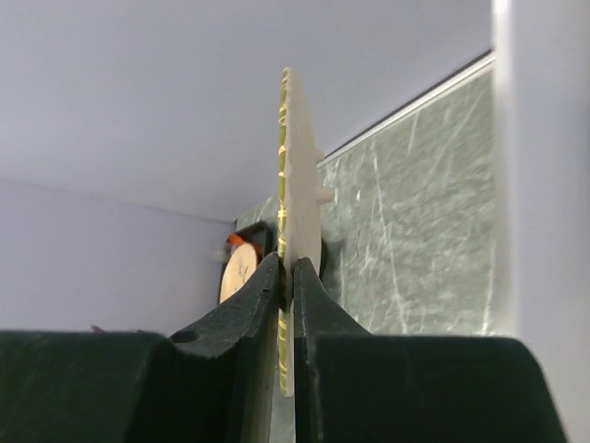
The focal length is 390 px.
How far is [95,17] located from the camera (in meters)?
0.43

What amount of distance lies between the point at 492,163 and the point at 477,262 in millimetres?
109

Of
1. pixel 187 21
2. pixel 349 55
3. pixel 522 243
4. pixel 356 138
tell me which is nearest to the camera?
pixel 522 243

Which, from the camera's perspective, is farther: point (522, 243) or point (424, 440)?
point (522, 243)

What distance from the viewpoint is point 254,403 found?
0.07 m

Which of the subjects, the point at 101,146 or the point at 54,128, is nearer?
the point at 54,128

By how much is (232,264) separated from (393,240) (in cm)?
51.2

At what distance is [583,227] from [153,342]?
10.63 inches

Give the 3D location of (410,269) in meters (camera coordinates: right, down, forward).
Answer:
(0.145, 0.061, 0.484)

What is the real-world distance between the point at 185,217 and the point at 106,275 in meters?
0.24

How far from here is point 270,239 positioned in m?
0.82

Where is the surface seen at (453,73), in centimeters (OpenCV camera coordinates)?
(20.6, -19.3, 49.6)

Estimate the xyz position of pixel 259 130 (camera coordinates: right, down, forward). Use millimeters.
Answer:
(-59, -152, 648)

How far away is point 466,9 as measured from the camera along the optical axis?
402 mm

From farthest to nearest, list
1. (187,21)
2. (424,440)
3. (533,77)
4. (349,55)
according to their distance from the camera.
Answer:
1. (349,55)
2. (187,21)
3. (533,77)
4. (424,440)

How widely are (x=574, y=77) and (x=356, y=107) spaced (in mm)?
349

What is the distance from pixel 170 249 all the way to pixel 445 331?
2.439ft

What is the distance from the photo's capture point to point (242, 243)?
93.8 cm

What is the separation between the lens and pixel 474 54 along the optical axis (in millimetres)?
464

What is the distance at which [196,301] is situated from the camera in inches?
38.87

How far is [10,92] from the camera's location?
0.56 m

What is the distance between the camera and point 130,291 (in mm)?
916

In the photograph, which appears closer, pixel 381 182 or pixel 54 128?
pixel 381 182
